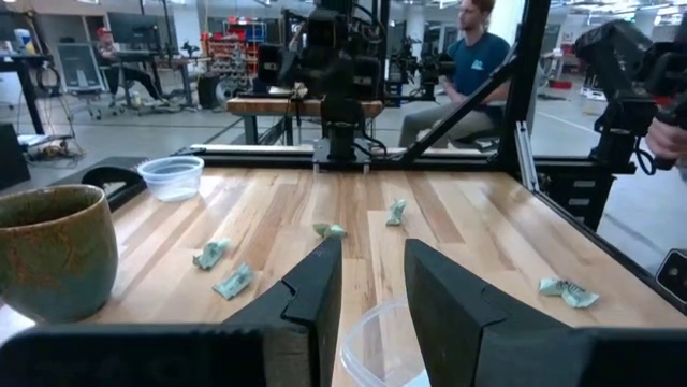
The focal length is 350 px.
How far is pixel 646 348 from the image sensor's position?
35 mm

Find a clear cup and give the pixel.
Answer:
[381, 344]

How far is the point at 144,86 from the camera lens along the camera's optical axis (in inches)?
179.24

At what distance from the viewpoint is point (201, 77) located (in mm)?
4508

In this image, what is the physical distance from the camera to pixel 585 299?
37.1 centimetres

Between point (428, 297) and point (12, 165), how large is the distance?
3783 mm

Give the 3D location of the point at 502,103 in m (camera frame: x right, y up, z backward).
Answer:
(0.334, 0.197, -0.737)

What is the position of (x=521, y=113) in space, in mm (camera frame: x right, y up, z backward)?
(352, 166, -695)

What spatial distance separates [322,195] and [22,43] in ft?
14.72

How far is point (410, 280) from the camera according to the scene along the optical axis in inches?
3.80

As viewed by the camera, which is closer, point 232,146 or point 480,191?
point 480,191

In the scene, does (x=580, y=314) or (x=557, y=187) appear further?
(x=557, y=187)

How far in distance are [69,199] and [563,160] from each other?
84.5 centimetres

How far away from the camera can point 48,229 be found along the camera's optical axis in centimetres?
27.8

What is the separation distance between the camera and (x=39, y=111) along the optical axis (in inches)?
142.09

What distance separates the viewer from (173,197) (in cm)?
59.1

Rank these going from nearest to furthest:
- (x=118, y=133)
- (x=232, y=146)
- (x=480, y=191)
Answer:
1. (x=480, y=191)
2. (x=232, y=146)
3. (x=118, y=133)

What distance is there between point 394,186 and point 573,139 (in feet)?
10.65
